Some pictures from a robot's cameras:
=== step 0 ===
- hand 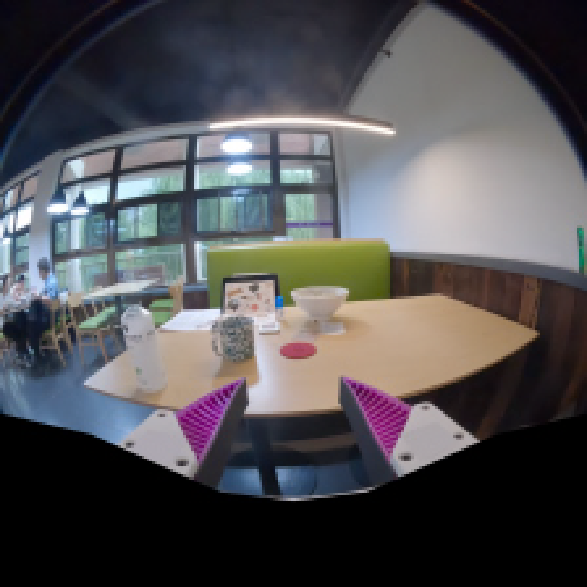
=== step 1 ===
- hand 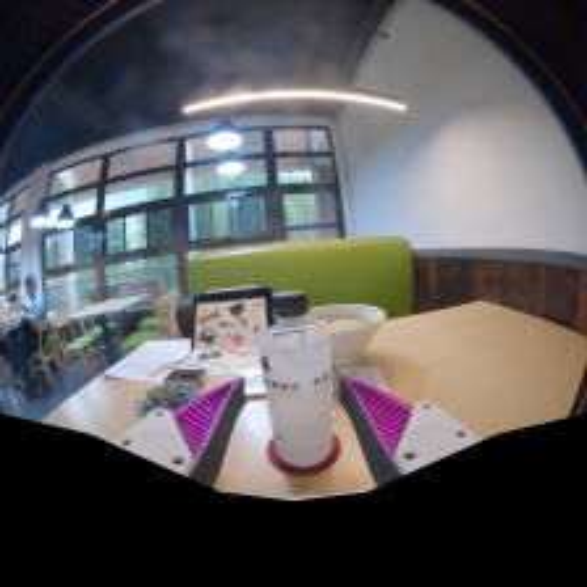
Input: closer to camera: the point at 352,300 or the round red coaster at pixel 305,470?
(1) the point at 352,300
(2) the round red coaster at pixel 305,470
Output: (2)
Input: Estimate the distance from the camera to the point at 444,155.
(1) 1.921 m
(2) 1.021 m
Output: (2)
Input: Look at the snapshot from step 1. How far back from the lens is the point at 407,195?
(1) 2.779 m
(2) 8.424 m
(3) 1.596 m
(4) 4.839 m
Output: (3)
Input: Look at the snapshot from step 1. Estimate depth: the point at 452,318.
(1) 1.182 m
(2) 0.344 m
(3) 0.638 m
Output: (3)
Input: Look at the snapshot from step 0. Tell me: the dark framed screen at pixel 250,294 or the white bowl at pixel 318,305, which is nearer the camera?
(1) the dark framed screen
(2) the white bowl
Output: (2)
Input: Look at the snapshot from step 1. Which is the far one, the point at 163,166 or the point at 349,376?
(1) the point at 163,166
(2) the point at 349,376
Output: (1)
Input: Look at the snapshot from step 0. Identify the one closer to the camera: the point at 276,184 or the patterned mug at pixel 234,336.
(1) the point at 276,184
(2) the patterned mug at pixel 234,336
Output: (2)
